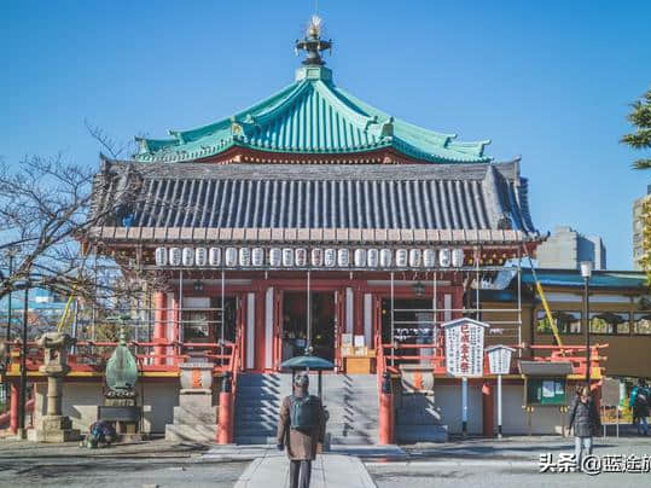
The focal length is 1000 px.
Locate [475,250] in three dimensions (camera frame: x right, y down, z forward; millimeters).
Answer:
(4489, 199, 29954)

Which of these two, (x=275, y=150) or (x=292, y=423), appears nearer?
(x=292, y=423)

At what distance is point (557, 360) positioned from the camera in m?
28.3

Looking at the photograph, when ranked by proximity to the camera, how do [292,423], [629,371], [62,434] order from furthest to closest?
1. [629,371]
2. [62,434]
3. [292,423]

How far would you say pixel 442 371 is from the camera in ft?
93.2

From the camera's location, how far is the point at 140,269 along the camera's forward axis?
23351mm

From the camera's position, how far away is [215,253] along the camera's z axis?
29.9 metres

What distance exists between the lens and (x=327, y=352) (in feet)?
107

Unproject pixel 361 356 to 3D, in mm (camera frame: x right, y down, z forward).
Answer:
(1066, 3322, 29468)

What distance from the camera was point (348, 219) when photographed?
31.5 metres

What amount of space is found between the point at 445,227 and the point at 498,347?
4.99 m

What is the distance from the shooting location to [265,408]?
26840 millimetres

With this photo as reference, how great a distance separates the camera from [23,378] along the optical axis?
90.5 feet

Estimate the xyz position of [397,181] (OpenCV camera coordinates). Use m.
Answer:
(2.41, -2.07, 33.30)

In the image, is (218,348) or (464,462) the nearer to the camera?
(464,462)

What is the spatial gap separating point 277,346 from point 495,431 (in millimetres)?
7309

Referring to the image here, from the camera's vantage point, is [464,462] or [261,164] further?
[261,164]

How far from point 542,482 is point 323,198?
16.6m

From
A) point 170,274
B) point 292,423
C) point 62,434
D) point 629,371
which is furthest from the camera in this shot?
point 629,371

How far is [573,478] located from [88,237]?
36.0ft

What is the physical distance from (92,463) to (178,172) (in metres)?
14.2

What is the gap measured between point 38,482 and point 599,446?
13955 millimetres

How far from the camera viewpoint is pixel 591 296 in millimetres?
38344
